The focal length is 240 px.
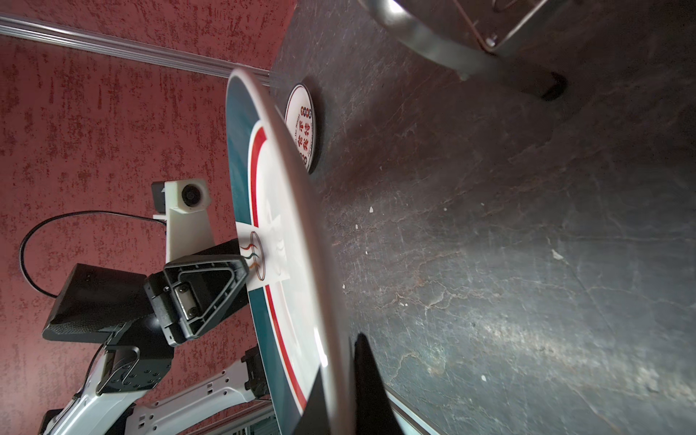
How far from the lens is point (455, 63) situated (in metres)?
0.125

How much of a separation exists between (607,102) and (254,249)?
0.265 metres

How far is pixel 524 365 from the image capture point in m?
0.194

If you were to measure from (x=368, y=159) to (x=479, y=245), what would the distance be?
0.194m

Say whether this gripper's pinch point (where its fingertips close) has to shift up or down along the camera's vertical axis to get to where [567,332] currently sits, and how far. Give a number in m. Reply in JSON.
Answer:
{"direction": "down", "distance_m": 0.027}

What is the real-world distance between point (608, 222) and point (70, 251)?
3.109 feet

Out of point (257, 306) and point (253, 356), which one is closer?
point (257, 306)

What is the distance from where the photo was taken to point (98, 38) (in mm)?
632

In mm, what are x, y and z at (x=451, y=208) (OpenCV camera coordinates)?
(108, -5, 244)

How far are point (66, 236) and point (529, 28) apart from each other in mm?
912

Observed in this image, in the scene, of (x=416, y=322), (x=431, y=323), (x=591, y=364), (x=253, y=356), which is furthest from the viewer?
(x=253, y=356)

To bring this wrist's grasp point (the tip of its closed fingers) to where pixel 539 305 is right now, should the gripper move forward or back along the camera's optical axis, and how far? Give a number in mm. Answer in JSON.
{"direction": "forward", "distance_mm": 88}

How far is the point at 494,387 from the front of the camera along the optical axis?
0.216m

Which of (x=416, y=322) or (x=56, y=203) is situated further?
(x=56, y=203)

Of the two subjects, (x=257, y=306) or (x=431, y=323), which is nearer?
(x=257, y=306)

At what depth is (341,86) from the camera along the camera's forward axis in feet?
1.363

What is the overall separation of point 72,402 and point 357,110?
0.536 metres

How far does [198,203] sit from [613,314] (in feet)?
1.127

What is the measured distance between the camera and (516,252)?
0.194 m

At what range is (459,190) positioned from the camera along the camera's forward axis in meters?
0.235

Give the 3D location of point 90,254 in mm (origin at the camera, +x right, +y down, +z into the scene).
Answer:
(-637, 97, 610)

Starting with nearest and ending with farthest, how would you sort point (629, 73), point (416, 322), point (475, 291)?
1. point (629, 73)
2. point (475, 291)
3. point (416, 322)

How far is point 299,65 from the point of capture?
1.883 ft

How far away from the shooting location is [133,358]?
0.886 ft

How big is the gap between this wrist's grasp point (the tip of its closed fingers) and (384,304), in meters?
0.264

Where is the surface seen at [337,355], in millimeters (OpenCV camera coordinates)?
(-2, 34, 62)

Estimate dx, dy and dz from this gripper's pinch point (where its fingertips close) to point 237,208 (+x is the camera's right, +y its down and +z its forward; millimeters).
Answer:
(-97, -54, 126)
